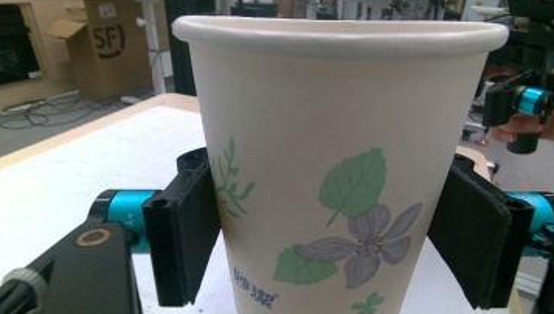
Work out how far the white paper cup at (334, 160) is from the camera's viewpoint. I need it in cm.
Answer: About 6.4 cm from the camera.
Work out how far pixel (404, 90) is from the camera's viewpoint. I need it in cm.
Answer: About 5.8 cm from the camera.
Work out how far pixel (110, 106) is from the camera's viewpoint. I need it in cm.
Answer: About 231.5 cm from the camera.
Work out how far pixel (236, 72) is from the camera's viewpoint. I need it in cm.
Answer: About 6.3 cm from the camera.
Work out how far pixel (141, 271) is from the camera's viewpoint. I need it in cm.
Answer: About 25.9 cm from the camera.
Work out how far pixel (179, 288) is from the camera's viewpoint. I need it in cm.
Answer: About 7.8 cm from the camera.
